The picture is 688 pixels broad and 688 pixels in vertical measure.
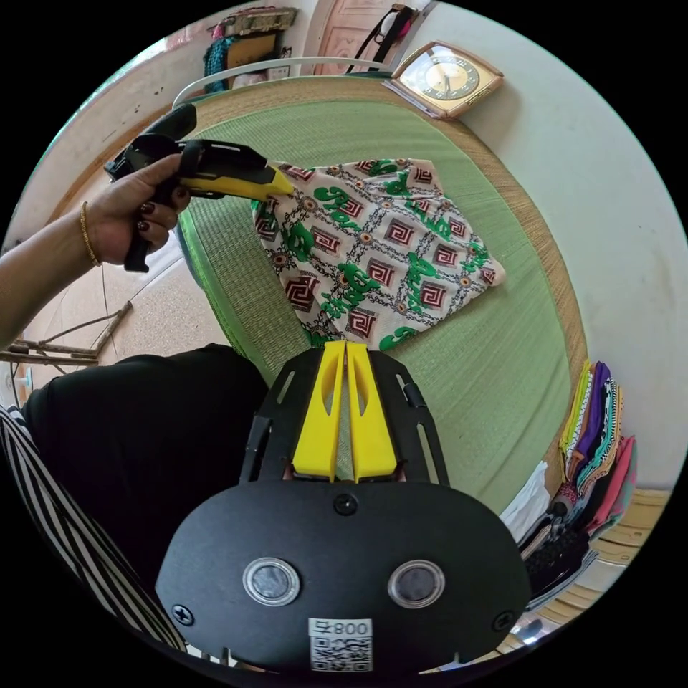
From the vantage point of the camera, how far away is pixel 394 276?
256 mm

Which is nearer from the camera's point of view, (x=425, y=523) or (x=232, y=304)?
(x=425, y=523)

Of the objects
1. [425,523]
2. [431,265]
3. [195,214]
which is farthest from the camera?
[431,265]

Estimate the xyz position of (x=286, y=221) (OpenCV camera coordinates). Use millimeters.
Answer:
(-73, -155, 211)

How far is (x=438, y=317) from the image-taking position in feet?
0.919

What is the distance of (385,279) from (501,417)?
14.34 inches

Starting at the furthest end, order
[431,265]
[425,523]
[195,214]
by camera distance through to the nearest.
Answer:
[431,265] > [195,214] > [425,523]

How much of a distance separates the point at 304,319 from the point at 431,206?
11.43 inches

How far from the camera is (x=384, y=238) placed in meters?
0.250

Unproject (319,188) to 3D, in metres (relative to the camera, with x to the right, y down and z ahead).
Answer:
(-0.035, -0.209, 0.214)

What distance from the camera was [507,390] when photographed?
33.2cm

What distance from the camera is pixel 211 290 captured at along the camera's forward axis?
20.1 centimetres

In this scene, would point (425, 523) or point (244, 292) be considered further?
point (244, 292)

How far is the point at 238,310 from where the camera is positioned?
0.209m

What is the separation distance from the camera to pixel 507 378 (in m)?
0.330

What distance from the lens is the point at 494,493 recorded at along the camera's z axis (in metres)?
0.346

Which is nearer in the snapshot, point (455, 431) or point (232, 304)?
point (232, 304)

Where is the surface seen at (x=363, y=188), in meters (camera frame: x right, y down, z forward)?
(0.025, -0.235, 0.241)

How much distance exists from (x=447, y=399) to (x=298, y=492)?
0.300 meters

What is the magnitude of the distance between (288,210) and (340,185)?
0.274ft

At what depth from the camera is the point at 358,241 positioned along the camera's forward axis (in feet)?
0.787

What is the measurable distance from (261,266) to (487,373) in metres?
0.399

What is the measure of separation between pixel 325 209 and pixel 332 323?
0.151 m
